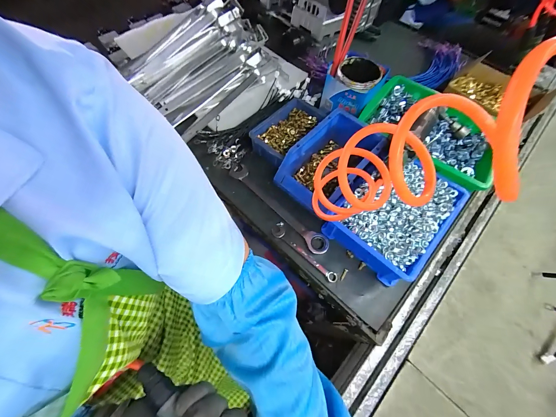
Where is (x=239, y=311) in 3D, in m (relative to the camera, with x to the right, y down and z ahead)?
(-0.038, 0.103, 0.237)

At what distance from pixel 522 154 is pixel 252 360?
0.681 meters

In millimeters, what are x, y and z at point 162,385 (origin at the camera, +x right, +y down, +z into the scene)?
(-114, 175, 235)

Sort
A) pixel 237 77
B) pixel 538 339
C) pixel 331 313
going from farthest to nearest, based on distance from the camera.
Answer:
pixel 331 313
pixel 237 77
pixel 538 339

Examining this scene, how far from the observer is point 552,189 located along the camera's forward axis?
485mm

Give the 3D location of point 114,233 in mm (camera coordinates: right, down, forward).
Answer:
(-106, 16, 154)

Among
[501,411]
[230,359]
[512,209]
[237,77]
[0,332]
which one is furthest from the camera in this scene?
[237,77]

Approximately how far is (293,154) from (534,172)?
52.4 centimetres

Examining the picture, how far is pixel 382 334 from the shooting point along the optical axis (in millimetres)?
341

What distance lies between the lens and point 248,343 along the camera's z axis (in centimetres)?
26.4

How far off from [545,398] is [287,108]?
605 millimetres

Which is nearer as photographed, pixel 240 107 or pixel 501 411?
pixel 501 411

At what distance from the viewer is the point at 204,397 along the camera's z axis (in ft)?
0.771

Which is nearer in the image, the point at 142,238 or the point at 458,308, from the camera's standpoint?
the point at 142,238

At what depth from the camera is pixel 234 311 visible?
0.773 feet

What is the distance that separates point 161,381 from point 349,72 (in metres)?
0.580

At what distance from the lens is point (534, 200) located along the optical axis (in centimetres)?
47.7

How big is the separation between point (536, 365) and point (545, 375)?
0.015m

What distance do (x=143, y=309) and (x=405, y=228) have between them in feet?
1.133

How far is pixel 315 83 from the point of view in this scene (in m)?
0.575

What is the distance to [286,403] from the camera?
0.236 meters

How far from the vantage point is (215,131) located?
49.1 cm

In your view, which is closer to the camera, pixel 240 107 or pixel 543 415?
pixel 543 415
